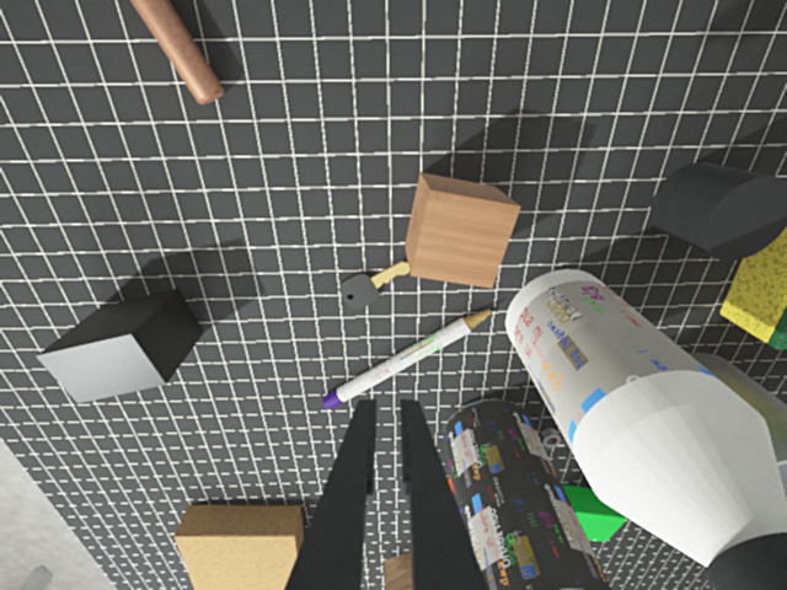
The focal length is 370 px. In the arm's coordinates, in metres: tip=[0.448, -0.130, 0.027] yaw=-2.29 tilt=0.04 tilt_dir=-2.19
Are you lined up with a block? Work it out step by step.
Block: at (459, 230)
Going straight down, the gripper lands at: (382, 243)
Error right in the picture ≈ 0.033 m
Error up in the picture ≈ 0.021 m
Picture right, in the arm's axes = (cos(yaw), sin(yaw)) = (cos(-2.29), sin(-2.29)) = (-0.659, -0.752)
Picture up, in the arm's axes = (-sin(yaw), cos(yaw)) = (0.752, -0.659)
Move = error right * picture right + error up * picture up = 0.033 * (-0.659, -0.752) + 0.021 * (0.752, -0.659) = (-0.006, -0.039) m
Target = tip + move = (0.448, -0.130) + (-0.006, -0.039) = (0.442, -0.169) m
Length of the move = sqrt((-0.006)^2 + (-0.039)^2) = 0.039 m
Lined up (within 0.02 m)? 0.039 >= 0.02, so no
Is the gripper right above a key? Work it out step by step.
Key: at (368, 285)
Going straight down, the gripper lands at: (382, 243)
Error right in the picture ≈ -0.008 m
Error up in the picture ≈ -0.024 m
Picture right, in the arm's axes = (cos(yaw), sin(yaw)) = (cos(-2.29), sin(-2.29)) = (-0.659, -0.752)
Picture up, in the arm's axes = (-sin(yaw), cos(yaw)) = (0.752, -0.659)
Move = error right * picture right + error up * picture up = -0.008 * (-0.659, -0.752) + (-0.024) * (0.752, -0.659) = (-0.013, 0.022) m
Target = tip + move = (0.448, -0.130) + (-0.013, 0.022) = (0.435, -0.108) m
Length of the move = sqrt((-0.013)^2 + 0.022^2) = 0.026 m
Lined up (within 0.02 m)? 0.026 >= 0.02, so no
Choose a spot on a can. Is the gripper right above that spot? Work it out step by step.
Can: at (515, 503)
Going straight down, the gripper lands at: (382, 243)
Error right in the picture ≈ 0.070 m
Error up in the picture ≈ -0.114 m
Picture right, in the arm's axes = (cos(yaw), sin(yaw)) = (cos(-2.29), sin(-2.29)) = (-0.659, -0.752)
Picture up, in the arm's axes = (-sin(yaw), cos(yaw)) = (0.752, -0.659)
Move = error right * picture right + error up * picture up = 0.070 * (-0.659, -0.752) + (-0.114) * (0.752, -0.659) = (-0.132, 0.022) m
Target = tip + move = (0.448, -0.130) + (-0.132, 0.022) = (0.316, -0.108) m
Length of the move = sqrt((-0.132)^2 + 0.022^2) = 0.134 m
Lined up (within 0.02 m)? 0.134 >= 0.02, so no
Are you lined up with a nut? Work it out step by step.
Nut: at (550, 438)
Going straight down, the gripper lands at: (382, 243)
Error right in the picture ≈ 0.131 m
Error up in the picture ≈ -0.159 m
Picture right, in the arm's axes = (cos(yaw), sin(yaw)) = (cos(-2.29), sin(-2.29)) = (-0.659, -0.752)
Picture up, in the arm's axes = (-sin(yaw), cos(yaw)) = (0.752, -0.659)
Move = error right * picture right + error up * picture up = 0.131 * (-0.659, -0.752) + (-0.159) * (0.752, -0.659) = (-0.206, 0.006) m
Target = tip + move = (0.448, -0.130) + (-0.206, 0.006) = (0.242, -0.124) m
Length of the move = sqrt((-0.206)^2 + 0.006^2) = 0.206 m
Lined up (within 0.02 m)? 0.206 >= 0.02, so no
